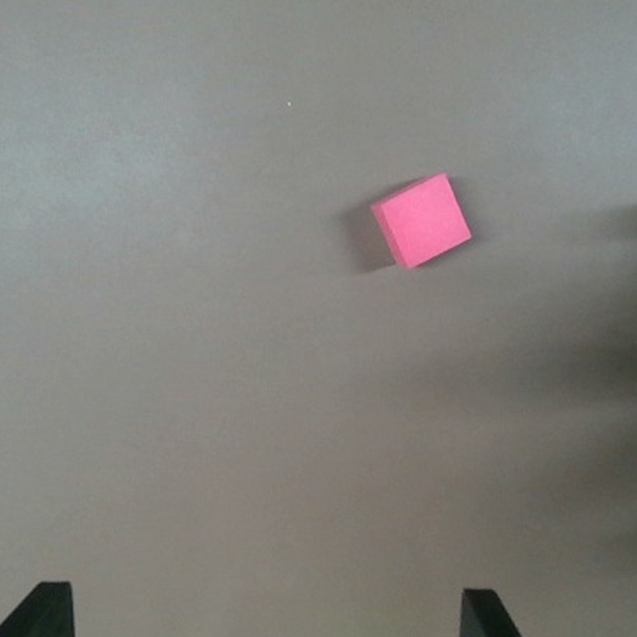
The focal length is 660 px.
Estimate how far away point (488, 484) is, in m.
0.671
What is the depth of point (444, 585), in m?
0.699
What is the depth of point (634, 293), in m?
0.626
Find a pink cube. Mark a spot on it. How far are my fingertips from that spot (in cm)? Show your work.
Where the fingertips would meet: at (268, 624), depth: about 16.4 cm
Pink cube: at (423, 223), depth: about 54.6 cm
Forward = object depth - fingertip depth = 54.6 - 16.4 = 38.2 cm
Right of the fingertips: about 10.5 cm
Down from the fingertips: about -18.9 cm
Total distance = sqrt(forward^2 + right^2 + down^2) = sqrt(38.2^2 + 10.5^2 + (-18.9)^2) = 43.9 cm
